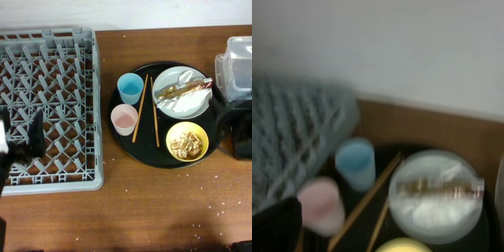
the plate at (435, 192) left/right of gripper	right
